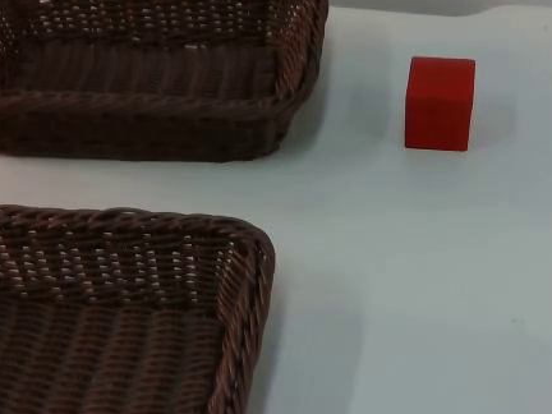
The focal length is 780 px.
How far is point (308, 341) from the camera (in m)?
0.484
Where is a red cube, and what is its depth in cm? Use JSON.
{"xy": [440, 101], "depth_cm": 56.3}
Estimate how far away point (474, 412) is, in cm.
44.8
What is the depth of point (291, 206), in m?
0.563
